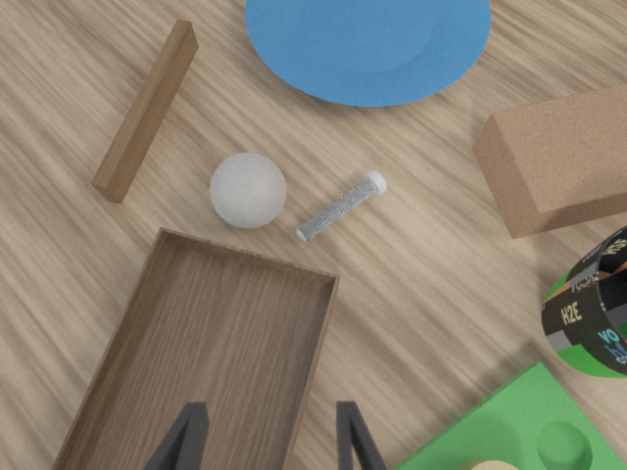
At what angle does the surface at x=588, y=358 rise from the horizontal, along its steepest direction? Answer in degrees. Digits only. 84
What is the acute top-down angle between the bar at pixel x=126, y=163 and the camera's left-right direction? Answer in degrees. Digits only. 74
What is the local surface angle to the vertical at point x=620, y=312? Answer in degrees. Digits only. 90
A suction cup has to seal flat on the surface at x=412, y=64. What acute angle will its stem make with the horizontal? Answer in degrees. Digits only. 67
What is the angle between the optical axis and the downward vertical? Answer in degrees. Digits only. 22
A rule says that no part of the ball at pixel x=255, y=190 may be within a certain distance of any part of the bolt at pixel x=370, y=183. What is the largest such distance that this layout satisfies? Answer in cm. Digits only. 1.3
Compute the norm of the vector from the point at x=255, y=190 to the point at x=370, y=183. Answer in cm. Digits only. 7.2
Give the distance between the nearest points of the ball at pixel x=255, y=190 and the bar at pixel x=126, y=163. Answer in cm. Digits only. 5.8
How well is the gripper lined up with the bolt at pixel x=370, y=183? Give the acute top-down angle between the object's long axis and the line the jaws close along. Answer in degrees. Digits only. 37
